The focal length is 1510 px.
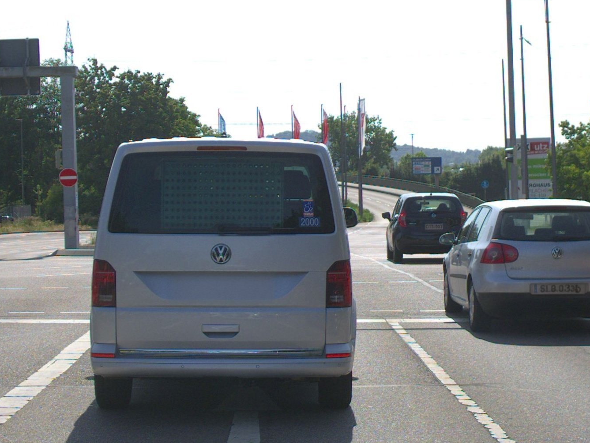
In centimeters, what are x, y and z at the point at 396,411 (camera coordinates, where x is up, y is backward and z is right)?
(-135, -1085, 73)

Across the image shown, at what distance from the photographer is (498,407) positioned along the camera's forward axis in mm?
11089

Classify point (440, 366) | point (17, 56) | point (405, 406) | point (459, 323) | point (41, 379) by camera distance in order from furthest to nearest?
point (17, 56) > point (459, 323) > point (440, 366) > point (41, 379) > point (405, 406)

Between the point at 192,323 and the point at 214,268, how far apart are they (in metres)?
0.40

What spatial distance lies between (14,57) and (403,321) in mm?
32761

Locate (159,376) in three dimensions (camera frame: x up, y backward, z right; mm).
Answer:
(-989, -9726, -868)

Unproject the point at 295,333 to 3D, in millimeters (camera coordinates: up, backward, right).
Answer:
(-722, -9800, 6)

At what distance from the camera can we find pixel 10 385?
12.3 m

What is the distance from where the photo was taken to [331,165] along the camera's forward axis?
989cm

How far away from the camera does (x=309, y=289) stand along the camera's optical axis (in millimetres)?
9768

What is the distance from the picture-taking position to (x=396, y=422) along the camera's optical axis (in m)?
10.4

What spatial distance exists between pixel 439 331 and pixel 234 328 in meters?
7.37

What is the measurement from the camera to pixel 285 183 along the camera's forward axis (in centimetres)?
992

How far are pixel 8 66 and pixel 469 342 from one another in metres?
34.5

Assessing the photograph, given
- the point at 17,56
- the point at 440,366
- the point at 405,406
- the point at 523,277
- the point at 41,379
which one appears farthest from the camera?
the point at 17,56

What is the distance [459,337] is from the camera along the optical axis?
16231mm

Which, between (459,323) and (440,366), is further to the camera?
(459,323)

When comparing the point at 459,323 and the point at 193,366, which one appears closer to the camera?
the point at 193,366

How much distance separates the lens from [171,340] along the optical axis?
9.77m

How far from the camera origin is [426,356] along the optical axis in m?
14.4

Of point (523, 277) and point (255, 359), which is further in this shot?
point (523, 277)

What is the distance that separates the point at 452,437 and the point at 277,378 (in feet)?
3.87

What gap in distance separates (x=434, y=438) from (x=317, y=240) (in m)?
1.47
